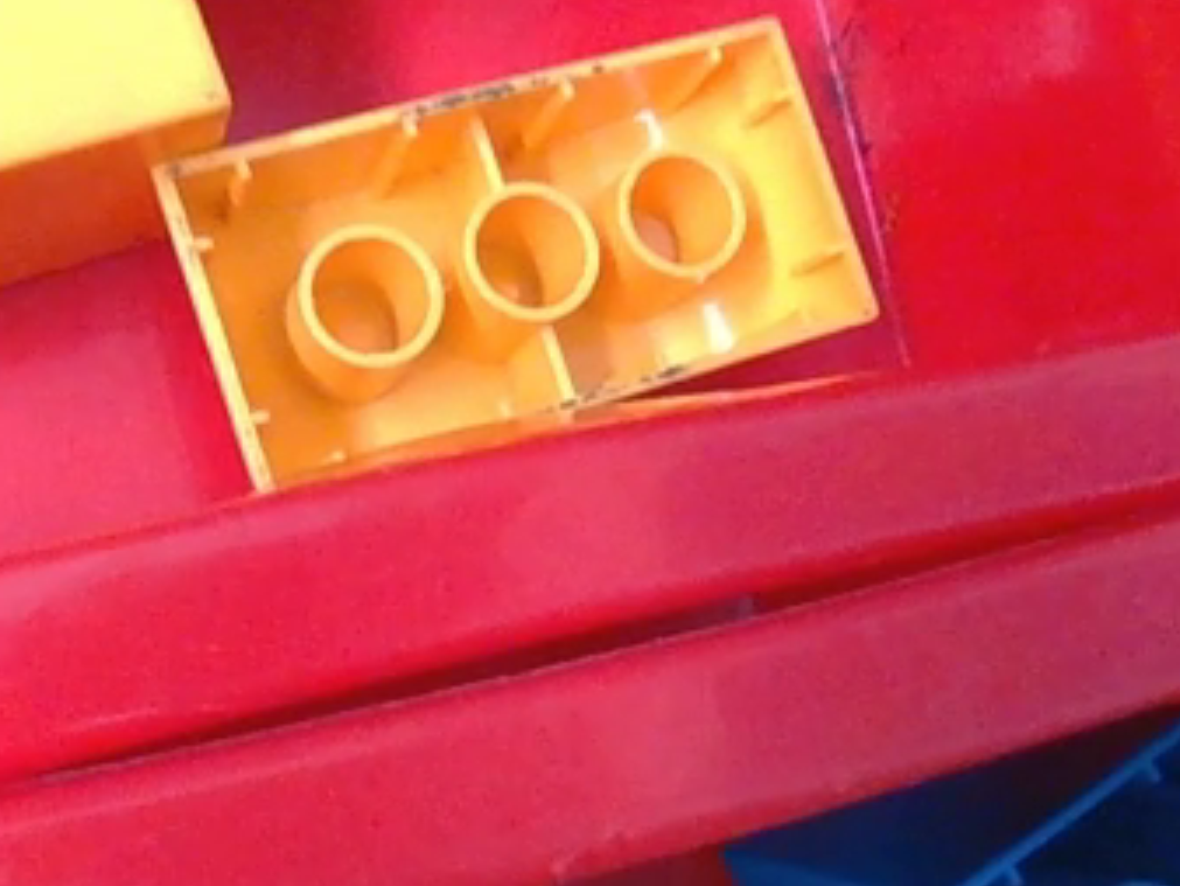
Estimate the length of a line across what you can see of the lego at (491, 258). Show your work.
Actual span ≈ 6.3 cm
Edges: (208, 330), (830, 174)
Span in pixels = √((830 − 208)² + (330 − 174)²) = 641 px
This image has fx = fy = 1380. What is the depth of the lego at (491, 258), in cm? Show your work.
Depth = focal length × actual span ÷ span in pixels = 1380 × 6.3 ÷ 641 = 13.6 cm
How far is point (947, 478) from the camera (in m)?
0.072
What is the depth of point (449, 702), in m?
0.064
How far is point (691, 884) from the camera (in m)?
0.147
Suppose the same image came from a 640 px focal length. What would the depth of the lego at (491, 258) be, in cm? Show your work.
Depth = focal length × actual span ÷ span in pixels = 640 × 6.3 ÷ 641 = 6.3 cm
